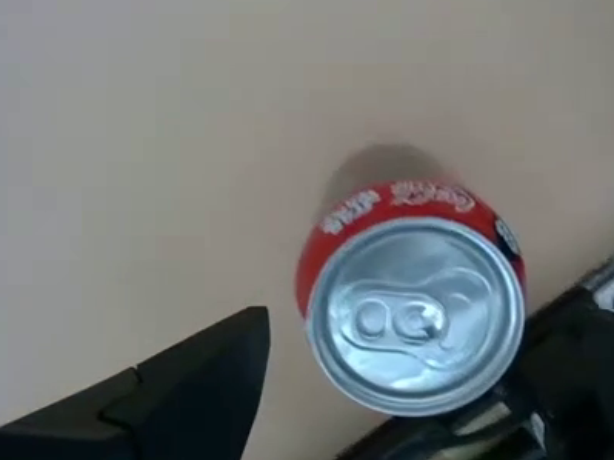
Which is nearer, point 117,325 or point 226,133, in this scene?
point 226,133

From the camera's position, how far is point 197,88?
0.713 ft

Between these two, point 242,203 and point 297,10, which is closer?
point 297,10

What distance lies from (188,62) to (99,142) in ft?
0.170

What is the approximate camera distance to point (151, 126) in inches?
8.80

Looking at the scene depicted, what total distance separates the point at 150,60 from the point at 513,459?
0.772 feet

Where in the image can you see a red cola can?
(414,317)

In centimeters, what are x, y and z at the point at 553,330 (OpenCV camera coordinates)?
(11.3, 4.6, 21.4)

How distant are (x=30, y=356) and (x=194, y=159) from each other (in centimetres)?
12.6

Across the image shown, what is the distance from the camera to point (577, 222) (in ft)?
0.681

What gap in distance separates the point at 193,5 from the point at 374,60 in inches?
2.97

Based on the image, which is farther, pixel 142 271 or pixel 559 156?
pixel 142 271

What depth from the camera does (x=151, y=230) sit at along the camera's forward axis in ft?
0.767

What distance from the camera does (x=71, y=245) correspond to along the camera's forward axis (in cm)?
24.0

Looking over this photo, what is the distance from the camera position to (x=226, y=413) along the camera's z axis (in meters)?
0.086

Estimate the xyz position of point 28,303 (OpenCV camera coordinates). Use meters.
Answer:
(-0.126, 0.034, 0.249)

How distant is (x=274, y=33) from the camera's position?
208mm

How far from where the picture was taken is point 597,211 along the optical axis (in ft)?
0.674
